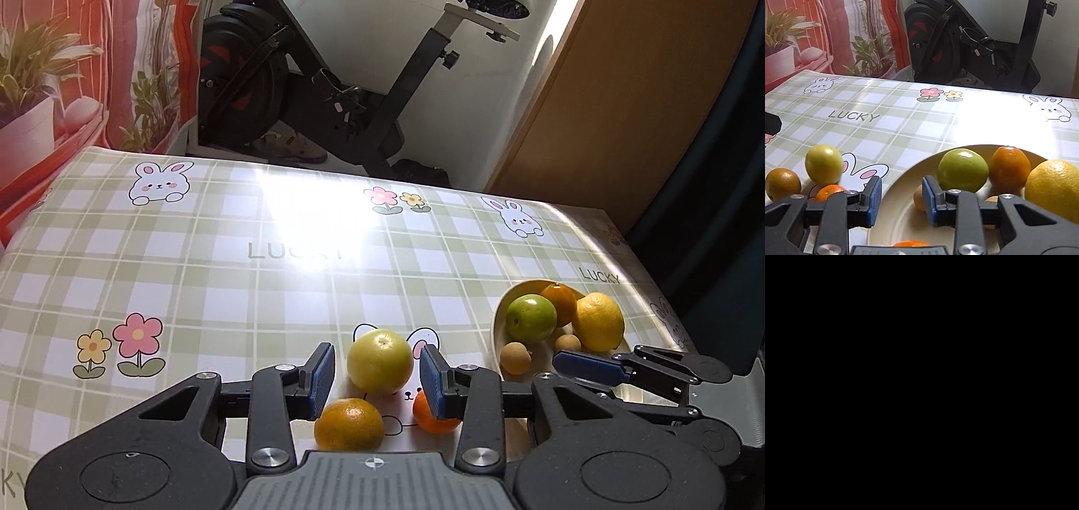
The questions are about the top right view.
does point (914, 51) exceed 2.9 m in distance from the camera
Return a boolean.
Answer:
false
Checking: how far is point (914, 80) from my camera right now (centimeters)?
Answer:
I'd say 137.4 cm.
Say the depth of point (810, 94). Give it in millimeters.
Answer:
Around 461 mm.
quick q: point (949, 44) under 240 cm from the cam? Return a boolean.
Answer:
true
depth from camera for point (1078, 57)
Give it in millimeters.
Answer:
Point (1078, 57) sits about 428 mm away.
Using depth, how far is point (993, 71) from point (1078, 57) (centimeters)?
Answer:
Estimated: 51.7 cm.
